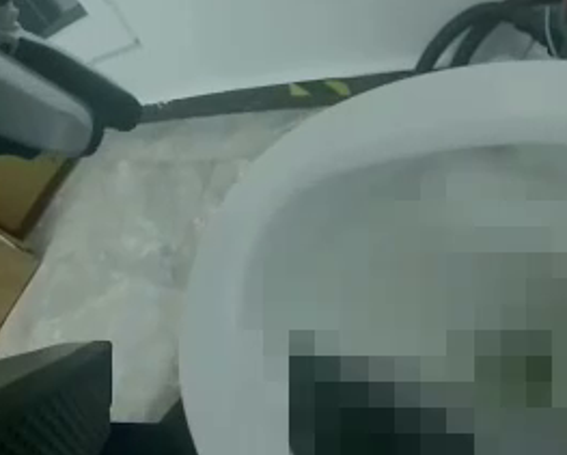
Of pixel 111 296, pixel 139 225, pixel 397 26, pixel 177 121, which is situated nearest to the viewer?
pixel 397 26

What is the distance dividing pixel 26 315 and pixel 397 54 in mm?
1278

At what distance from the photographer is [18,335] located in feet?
2.56

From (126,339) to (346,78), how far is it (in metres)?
0.83

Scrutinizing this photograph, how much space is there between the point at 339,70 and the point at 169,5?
1.580ft

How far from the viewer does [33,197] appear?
40.48 inches

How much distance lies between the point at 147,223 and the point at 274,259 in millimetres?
722

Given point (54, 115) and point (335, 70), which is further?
point (335, 70)

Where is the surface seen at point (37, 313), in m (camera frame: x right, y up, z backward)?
(-0.727, -0.291, -0.806)

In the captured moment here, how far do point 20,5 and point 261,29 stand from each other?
4.403ft

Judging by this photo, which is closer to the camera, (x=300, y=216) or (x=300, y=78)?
(x=300, y=216)

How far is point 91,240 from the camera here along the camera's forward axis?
89.8cm

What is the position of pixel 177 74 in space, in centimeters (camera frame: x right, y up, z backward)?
(-31.7, 48.2, -91.2)

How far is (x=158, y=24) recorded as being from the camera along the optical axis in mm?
760

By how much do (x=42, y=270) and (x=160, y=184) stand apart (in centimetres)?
51.6

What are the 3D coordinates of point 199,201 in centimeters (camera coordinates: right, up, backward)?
(-22.2, 6.7, -84.8)

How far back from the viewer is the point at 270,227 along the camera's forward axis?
0.795 feet

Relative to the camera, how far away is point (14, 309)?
33.25 inches

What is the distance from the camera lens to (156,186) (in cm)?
93.6

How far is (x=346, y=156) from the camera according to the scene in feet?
0.81

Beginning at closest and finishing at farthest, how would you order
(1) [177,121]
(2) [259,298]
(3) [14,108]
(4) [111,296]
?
1. (3) [14,108]
2. (2) [259,298]
3. (4) [111,296]
4. (1) [177,121]

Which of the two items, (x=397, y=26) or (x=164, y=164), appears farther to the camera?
(x=164, y=164)

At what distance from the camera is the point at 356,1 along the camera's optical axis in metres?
0.62
